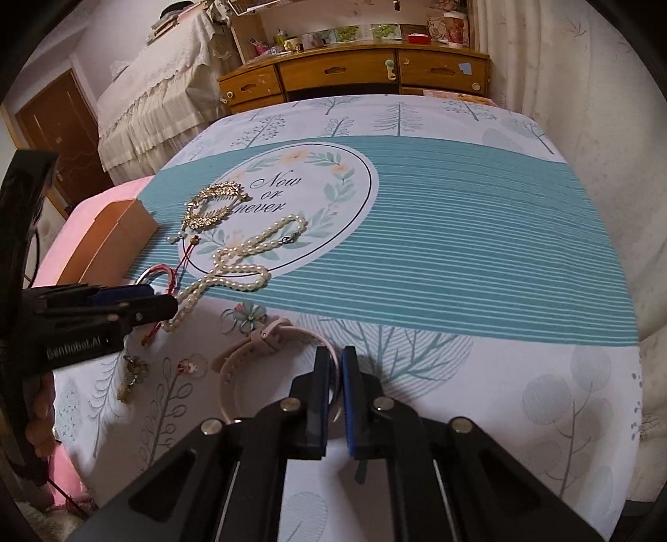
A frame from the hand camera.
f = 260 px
Give me the range from the camera to pixel column 425, row 408.
=> The depth is 10.9 centimeters.
Give me the range from the camera to pixel column 482, row 376.
=> The depth is 11.1 centimeters.
Give me the range from the camera to pixel column 450, row 346.
=> The depth is 12.4 centimeters.
Give me the range from the camera to pixel column 304, row 114.
=> The depth is 34.5 centimeters.
Give me the range from the camera to pixel column 299, row 367.
=> The depth is 13.3 centimeters.
Give me the range from the camera to pixel column 270, row 314.
=> The depth is 15.4 centimeters.
Compute the depth of pixel column 388, row 379 in camera coordinates.
=> Looks like 12.1 centimeters.
